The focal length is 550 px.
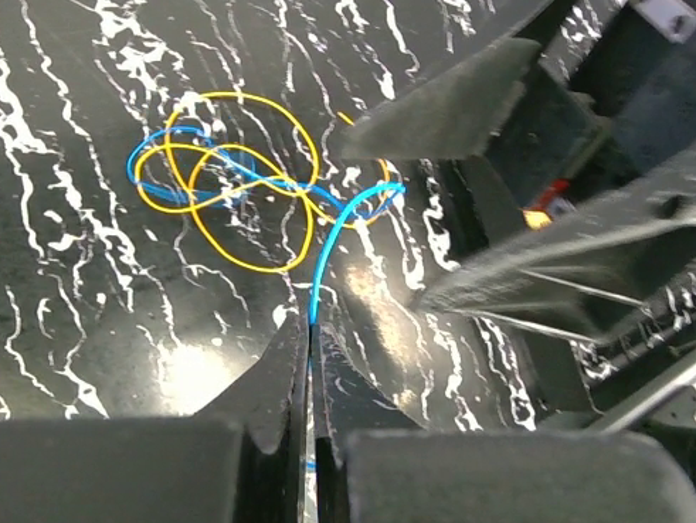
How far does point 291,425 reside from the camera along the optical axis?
8.0 cm

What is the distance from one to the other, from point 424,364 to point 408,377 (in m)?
0.020

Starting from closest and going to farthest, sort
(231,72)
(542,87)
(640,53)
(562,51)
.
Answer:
(640,53) < (542,87) < (231,72) < (562,51)

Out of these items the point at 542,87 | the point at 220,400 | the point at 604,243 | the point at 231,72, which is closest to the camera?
the point at 220,400

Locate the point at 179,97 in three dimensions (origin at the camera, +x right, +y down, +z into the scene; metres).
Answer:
(-0.137, -0.134, 0.441)

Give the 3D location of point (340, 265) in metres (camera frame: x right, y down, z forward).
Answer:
(-0.007, 0.004, 0.479)

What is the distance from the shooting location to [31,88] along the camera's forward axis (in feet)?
1.290

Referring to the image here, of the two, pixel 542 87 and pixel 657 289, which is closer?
pixel 657 289

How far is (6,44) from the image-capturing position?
39.1cm

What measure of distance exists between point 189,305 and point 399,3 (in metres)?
0.368

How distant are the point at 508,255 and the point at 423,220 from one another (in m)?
0.350

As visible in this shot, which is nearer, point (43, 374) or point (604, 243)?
point (604, 243)

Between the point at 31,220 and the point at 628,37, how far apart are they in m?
0.374

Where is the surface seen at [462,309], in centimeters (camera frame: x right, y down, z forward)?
(3.9, 1.6, 19.1)

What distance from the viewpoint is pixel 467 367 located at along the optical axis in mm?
518

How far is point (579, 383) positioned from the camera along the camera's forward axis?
0.490 meters

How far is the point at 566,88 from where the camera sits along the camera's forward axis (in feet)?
0.737

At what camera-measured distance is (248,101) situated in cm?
46.7

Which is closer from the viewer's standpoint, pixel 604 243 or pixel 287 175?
pixel 604 243

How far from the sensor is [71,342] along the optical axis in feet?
1.239

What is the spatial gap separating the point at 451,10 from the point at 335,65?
0.164 m

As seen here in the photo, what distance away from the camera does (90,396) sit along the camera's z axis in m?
0.377

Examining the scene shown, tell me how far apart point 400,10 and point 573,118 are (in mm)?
391
